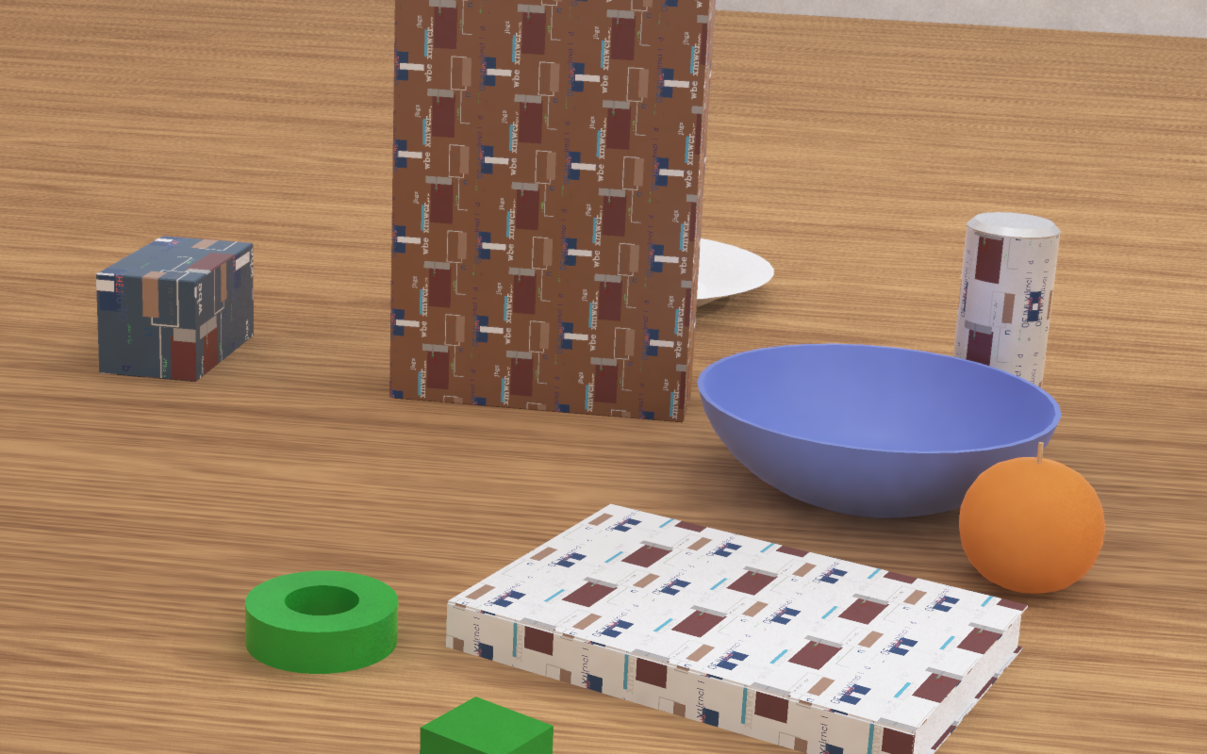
From the viewpoint of this photo, the can near (1007, 292) is 1069 mm away.
The depth of the book near (743, 633) is 790 mm.
The straight-line distance between the bowl near (872, 417) and the book near (743, 633) is 329 mm.
Measured point to point, the point at (288, 47) and the can near (1007, 292) are 1812 mm apart.
In this image, the depth of the bowl near (872, 417) is roughly 1092 mm.
